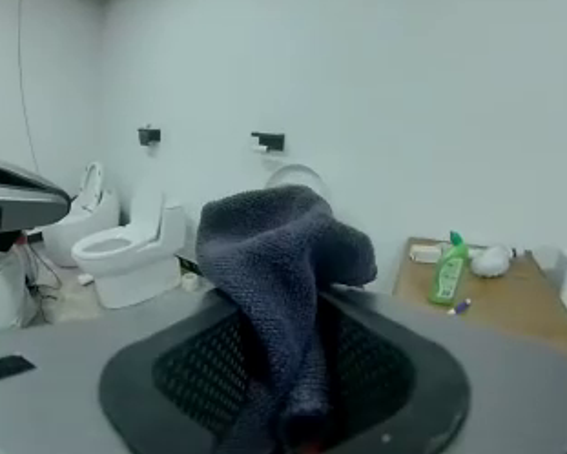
From where this photo was taken, how far away is point (154,197)? No need to be exact. Reply in plain English. -> That's 1748 millimeters.
What depth would a depth sensor at the camera report for point (88,17)? No need to be exact. Reply in plain English. -> 1870 millimeters, roughly.
Check whether the distance from the camera to point (442,210) is below 700 millimeters. (yes/no) -> no
How far apart are point (154,197) and point (268,101) in real space, point to point? No need to be exact. Reply in plain English. -> About 993 millimeters apart.
How far back from the lens is point (423,68)? No need to be exact. Reply in plain English. -> 993 millimeters.
